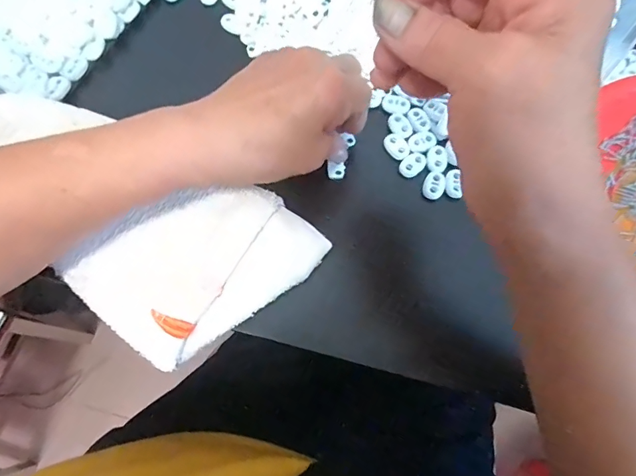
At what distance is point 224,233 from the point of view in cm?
27.2

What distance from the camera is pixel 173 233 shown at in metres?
0.272

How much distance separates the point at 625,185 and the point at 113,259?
37.4 cm

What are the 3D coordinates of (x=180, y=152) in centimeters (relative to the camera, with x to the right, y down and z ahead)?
(-7.2, -4.5, 21.9)

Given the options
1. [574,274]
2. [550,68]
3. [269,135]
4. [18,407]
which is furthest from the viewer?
[18,407]

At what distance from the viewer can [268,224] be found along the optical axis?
0.922 ft

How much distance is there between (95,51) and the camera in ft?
1.104

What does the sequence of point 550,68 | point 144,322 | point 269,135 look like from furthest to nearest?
point 144,322 → point 269,135 → point 550,68

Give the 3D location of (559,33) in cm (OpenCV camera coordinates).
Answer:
(8.0, -6.8, 13.8)

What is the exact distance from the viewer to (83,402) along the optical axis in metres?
0.938

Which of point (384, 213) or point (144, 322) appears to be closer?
point (144, 322)

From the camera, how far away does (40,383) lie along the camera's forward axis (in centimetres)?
89.9

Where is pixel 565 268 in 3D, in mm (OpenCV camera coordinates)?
(97, 12, 163)

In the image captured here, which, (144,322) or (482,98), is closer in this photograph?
(482,98)

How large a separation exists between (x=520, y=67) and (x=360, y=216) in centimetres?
18.7

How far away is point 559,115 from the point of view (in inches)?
5.71

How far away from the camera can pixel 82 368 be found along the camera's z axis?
94.2 cm

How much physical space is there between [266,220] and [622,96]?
303 millimetres

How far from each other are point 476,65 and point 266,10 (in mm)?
262

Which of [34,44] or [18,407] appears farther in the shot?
[18,407]

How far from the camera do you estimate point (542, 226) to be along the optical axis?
0.526ft

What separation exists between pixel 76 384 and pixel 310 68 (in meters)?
0.981

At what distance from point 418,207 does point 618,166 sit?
0.158m
